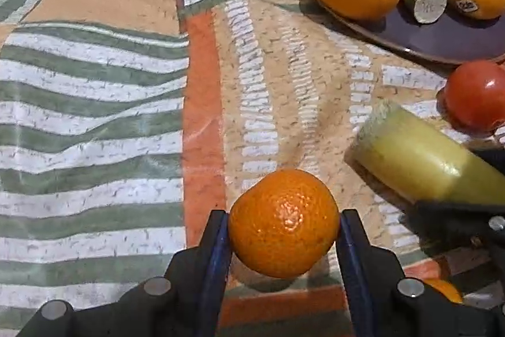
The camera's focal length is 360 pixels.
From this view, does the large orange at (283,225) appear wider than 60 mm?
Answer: No.
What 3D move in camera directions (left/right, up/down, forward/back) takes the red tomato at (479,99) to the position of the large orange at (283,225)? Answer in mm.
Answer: left: 114; down: 45; back: 87
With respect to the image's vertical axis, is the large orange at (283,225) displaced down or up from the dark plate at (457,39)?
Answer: down
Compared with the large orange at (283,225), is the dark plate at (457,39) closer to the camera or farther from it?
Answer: farther
